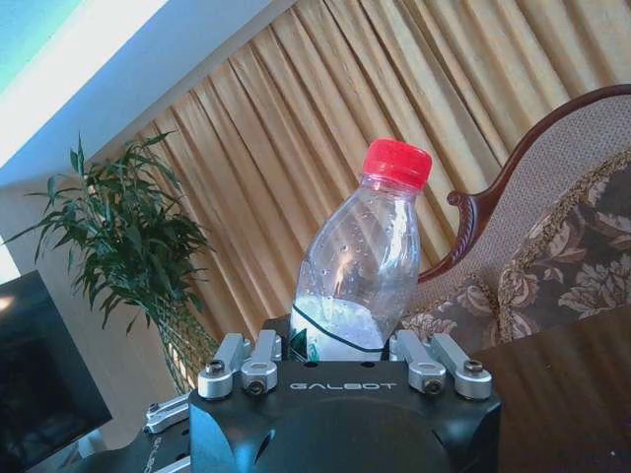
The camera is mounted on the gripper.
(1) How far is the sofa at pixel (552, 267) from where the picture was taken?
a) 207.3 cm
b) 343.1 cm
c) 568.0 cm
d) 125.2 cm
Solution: d
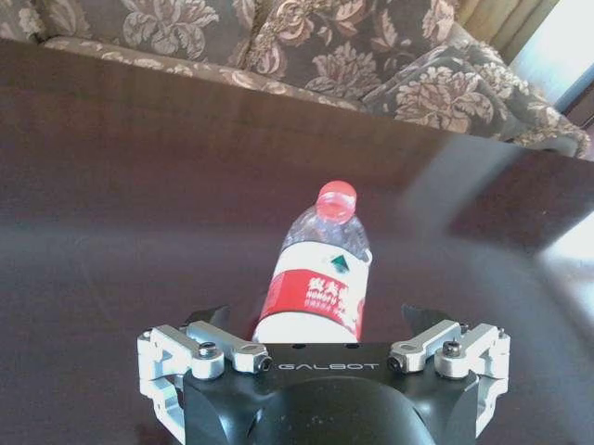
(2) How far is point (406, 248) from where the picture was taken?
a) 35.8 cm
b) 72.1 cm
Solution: a
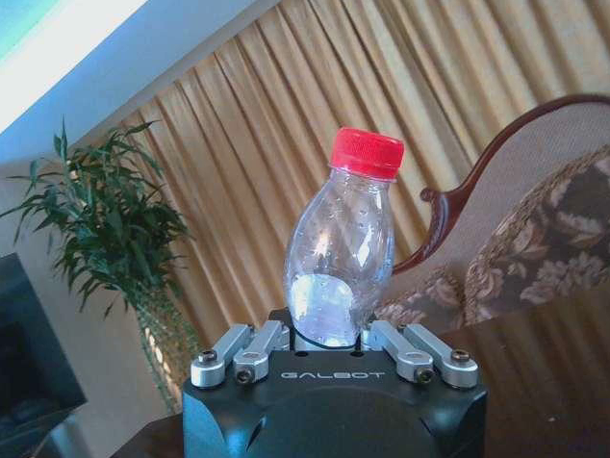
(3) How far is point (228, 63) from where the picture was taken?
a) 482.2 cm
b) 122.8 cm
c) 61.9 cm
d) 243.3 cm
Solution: d
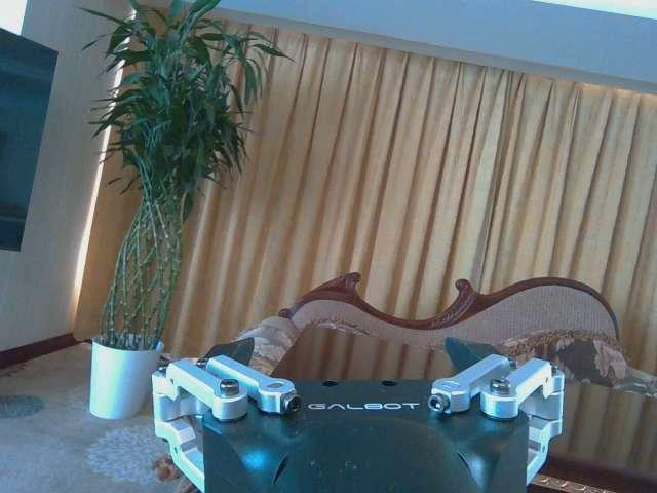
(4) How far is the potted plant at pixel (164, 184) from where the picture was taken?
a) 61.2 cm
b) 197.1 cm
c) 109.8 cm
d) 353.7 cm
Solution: b
